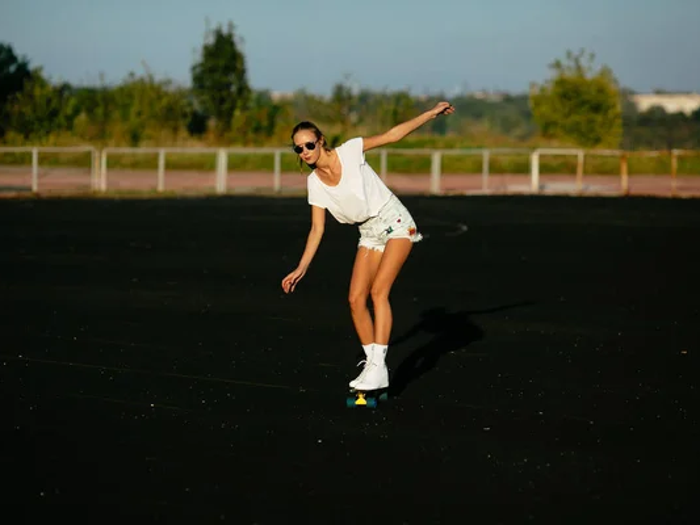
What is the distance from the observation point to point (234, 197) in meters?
39.2

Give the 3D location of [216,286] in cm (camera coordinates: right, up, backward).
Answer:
(-149, -27, -1582)

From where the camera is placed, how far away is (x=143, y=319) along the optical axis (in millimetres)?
12861

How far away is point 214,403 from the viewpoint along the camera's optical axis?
8.62m

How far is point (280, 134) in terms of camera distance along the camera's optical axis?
62.6m

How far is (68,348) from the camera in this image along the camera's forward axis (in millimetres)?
10977

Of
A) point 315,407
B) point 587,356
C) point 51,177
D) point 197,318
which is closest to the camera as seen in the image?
point 315,407

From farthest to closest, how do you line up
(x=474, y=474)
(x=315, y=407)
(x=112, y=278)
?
(x=112, y=278), (x=315, y=407), (x=474, y=474)

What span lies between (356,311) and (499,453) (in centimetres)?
189

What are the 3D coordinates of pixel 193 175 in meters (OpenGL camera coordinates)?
(-5.82, 3.25, -53.01)

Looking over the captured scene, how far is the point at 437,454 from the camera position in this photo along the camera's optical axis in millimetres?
7173

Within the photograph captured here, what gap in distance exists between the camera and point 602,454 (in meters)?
7.18

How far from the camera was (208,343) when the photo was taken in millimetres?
11348

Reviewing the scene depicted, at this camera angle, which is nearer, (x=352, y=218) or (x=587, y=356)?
(x=352, y=218)

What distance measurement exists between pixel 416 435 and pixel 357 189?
1650mm

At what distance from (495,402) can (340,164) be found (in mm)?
1738

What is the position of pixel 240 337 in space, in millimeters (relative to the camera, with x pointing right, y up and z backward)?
(-895, -620, -11685)

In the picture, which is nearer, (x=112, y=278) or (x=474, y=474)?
(x=474, y=474)

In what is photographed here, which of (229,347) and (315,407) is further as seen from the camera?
(229,347)

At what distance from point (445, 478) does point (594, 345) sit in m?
4.91

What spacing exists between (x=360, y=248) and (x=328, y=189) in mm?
534

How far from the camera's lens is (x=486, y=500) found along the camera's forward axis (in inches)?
245

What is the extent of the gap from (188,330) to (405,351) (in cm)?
210
